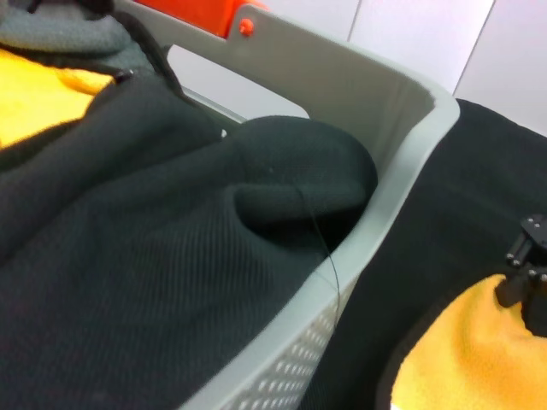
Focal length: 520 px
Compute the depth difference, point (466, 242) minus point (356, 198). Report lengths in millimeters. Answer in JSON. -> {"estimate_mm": 315}
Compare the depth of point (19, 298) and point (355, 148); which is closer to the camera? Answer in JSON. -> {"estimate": "point (19, 298)"}
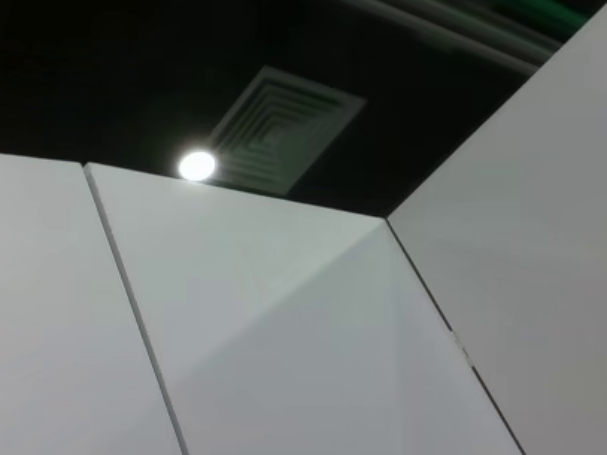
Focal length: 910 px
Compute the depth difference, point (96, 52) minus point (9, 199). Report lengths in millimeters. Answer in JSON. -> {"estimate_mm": 1530}
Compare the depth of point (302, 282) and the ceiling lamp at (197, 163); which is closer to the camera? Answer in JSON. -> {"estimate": "point (302, 282)"}
